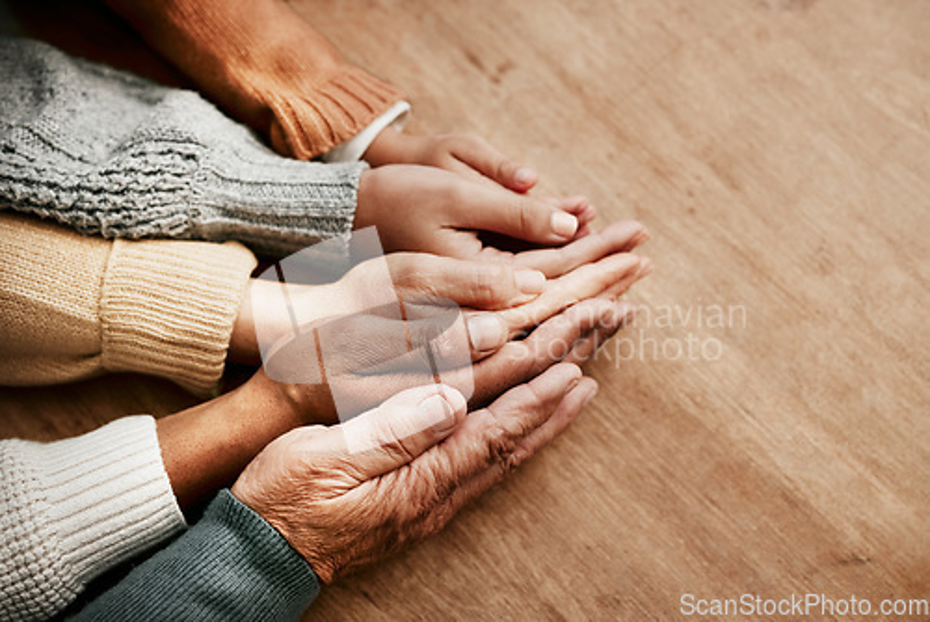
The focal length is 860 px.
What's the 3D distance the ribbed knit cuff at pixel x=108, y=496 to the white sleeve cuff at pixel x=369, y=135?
240 mm
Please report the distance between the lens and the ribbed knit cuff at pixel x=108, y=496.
431 mm
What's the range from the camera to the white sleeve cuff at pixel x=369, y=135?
500 mm
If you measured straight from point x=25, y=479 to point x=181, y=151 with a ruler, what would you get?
183 mm
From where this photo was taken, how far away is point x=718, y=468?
477 mm
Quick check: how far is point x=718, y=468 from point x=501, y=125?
238 mm
